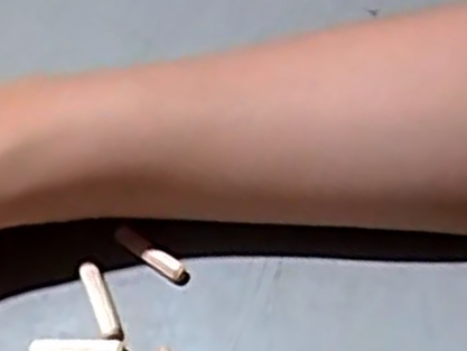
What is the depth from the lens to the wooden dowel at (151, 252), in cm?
28.3
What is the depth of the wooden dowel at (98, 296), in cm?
27.1
